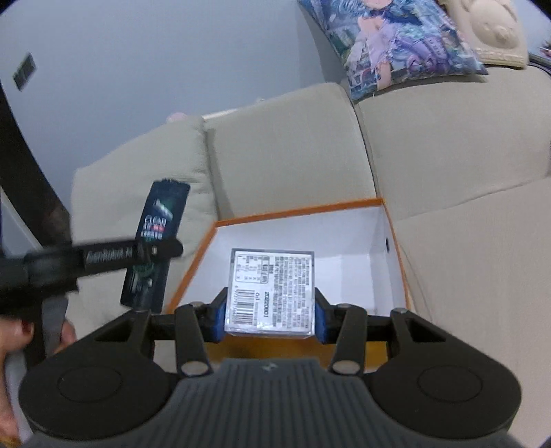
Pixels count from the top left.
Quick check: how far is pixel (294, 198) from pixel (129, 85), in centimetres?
Looks like 65 centimetres.
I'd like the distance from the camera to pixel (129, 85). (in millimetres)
I'd say 632 millimetres.
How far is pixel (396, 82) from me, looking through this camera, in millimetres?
Maybe 409 millimetres.
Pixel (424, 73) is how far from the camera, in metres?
0.38 metres.
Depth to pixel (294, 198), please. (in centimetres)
Its depth is about 53 centimetres.
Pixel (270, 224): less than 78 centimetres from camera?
yep
